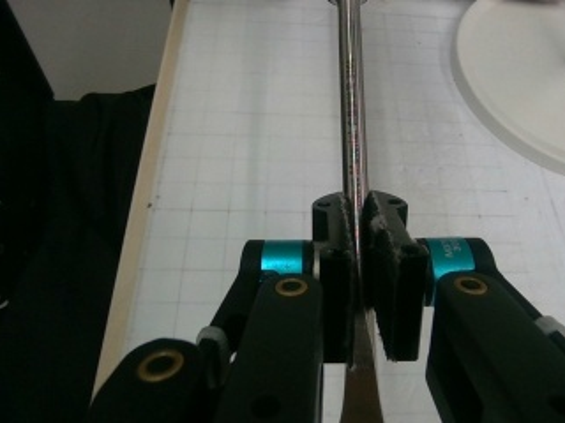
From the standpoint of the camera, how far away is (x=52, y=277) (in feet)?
1.133

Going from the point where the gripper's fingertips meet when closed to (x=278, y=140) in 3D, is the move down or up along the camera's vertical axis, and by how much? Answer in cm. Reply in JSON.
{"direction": "up", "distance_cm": 5.7}

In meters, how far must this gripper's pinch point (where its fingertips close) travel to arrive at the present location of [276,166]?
0.158

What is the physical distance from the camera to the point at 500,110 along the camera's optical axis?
27.2 cm

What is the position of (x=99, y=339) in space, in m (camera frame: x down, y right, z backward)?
(0.104, -0.147, -0.325)

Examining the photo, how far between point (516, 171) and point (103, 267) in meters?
0.351

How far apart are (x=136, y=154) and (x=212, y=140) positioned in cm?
17.6

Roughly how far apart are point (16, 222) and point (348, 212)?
1.132ft

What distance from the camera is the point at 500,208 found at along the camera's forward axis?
0.816 feet

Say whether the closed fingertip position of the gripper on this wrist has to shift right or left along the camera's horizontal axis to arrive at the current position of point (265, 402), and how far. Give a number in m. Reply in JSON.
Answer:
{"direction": "left", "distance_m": 0.021}

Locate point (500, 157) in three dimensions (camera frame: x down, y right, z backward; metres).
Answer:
(-0.039, 0.159, -0.266)

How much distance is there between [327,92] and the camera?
291 millimetres

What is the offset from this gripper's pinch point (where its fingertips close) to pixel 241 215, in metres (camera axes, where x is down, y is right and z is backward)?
(-0.004, -0.045, -0.136)

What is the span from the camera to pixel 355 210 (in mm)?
110

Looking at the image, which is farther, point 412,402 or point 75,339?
point 75,339

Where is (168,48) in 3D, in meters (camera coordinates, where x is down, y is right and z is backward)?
(-0.129, -0.089, -0.311)

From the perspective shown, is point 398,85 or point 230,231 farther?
point 398,85

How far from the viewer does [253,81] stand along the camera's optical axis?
0.295 meters

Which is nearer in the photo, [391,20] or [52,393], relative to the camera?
[52,393]

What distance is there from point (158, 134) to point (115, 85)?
97.8cm

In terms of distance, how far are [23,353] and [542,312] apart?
1.223 feet

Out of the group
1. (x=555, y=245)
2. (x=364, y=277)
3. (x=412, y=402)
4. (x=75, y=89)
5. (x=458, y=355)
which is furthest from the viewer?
(x=75, y=89)

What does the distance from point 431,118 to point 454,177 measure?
5.2 centimetres

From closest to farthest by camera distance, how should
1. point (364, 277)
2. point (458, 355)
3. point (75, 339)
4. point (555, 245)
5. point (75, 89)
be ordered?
point (458, 355) → point (364, 277) → point (555, 245) → point (75, 339) → point (75, 89)

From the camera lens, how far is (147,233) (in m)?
0.243

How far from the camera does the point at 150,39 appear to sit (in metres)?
1.199

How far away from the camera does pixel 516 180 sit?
0.258 metres
